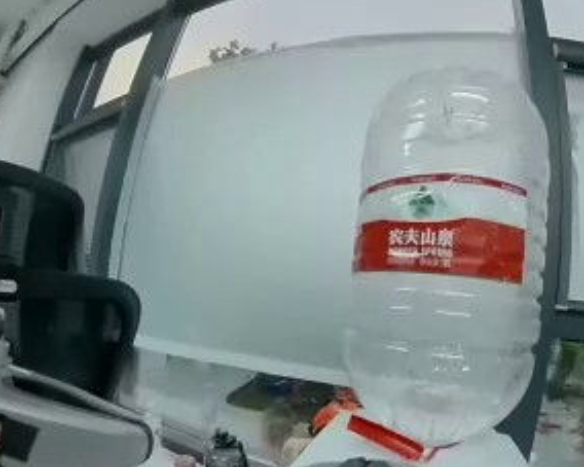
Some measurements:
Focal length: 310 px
Which is farther out, the bottle at [443, 258] or point [286, 258]?
Point [286, 258], I'd say.

How far are point [465, 161] and the bottle at [443, 258] from each other? A rough figure will do.
Roughly 98mm.

what depth is point [288, 95] at
A rough figure will do.
I'd estimate 1166mm.

What's farther from the viewpoint: point [245, 295] or point [140, 149]?
Point [140, 149], by depth.

From where the camera stands, is point [465, 161] or point [578, 89] closer?
Closer: point [465, 161]

distance from camera to point [321, 214]? A rough figure will do.
993mm or so.

